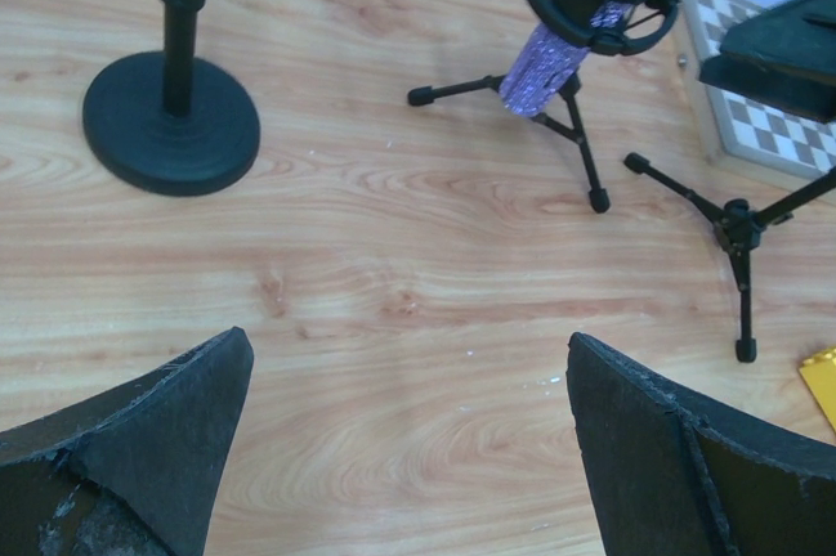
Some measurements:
Along the approach axis, how far is the small tripod stand at (576, 133) ahead of the jaws (metres)? Answer: about 0.317 m
Does the small tripod stand at (576, 133) appear on the left or right relative to the tool tip? Answer: right
Tell me the sideways offset of the round-base stand at (171, 120) relative to the end effector. Give it in metres. Answer: 0.153 m left
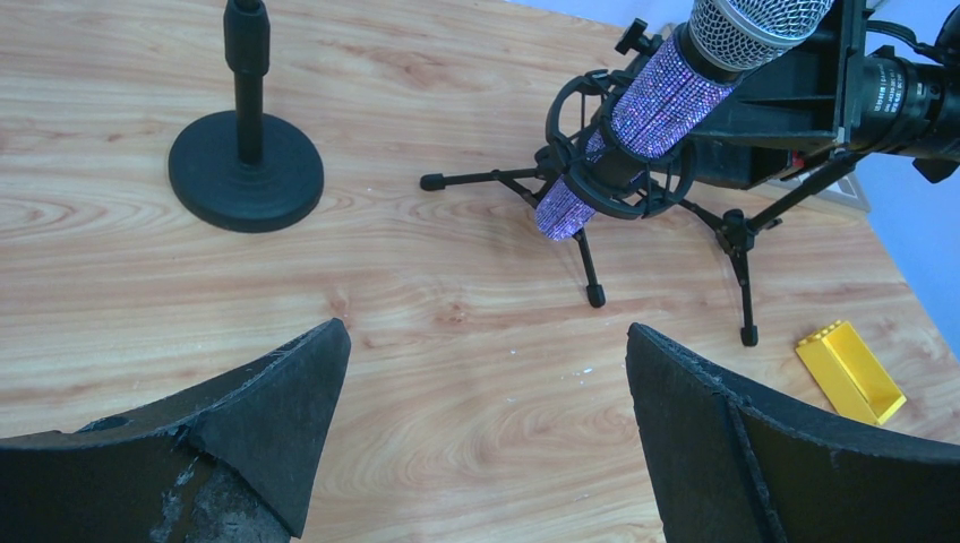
Along the approach axis, how far is the glittery purple microphone ahead of the jaws (metres)? Answer: about 0.144 m
Does the round-base stand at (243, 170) appear on the left or right relative to the tool tip? Answer: left
Tell me the sideways offset of the glittery purple microphone relative to the end effector. Give it in metres. Answer: 0.087 m right
